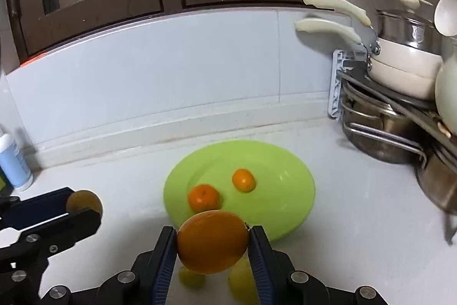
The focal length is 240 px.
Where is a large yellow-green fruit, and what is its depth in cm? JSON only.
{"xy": [242, 284], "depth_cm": 20.3}
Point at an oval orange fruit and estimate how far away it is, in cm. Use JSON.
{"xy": [244, 180], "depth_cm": 33.4}
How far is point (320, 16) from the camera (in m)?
0.38
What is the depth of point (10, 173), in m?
0.38
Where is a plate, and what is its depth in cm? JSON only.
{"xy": [280, 203], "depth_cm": 31.9}
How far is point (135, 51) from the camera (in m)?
0.39
